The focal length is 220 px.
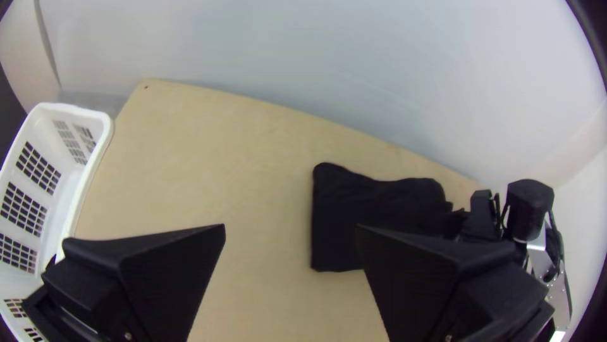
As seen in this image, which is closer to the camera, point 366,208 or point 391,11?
point 391,11

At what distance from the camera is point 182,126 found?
1.149 feet

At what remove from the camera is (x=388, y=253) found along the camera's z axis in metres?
0.075

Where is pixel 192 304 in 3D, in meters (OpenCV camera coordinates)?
(-0.038, 0.051, 0.069)

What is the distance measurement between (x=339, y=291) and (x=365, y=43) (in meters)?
0.405

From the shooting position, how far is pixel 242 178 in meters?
0.341

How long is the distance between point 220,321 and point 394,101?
502mm

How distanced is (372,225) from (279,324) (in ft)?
0.757

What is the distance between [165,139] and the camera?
1.085 ft

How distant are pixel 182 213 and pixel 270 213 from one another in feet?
0.437

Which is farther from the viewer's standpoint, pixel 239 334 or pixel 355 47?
pixel 355 47

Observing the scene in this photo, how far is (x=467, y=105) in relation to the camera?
0.363 m

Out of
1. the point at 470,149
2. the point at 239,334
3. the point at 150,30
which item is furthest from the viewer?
the point at 470,149

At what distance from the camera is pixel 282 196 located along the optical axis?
0.347 meters

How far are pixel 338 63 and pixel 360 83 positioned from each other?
0.063 metres

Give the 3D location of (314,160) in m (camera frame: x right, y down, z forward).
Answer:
(0.048, -0.027, 0.394)

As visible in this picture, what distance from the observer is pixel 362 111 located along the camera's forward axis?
0.440 m

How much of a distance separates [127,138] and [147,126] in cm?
4.4

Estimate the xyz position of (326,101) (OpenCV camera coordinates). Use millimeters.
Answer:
(79, -152, 426)

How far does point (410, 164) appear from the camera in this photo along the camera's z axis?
18.65 inches

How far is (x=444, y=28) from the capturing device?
0.234 m

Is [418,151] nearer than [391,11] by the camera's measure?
No

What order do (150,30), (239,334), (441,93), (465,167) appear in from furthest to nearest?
1. (465,167)
2. (441,93)
3. (150,30)
4. (239,334)
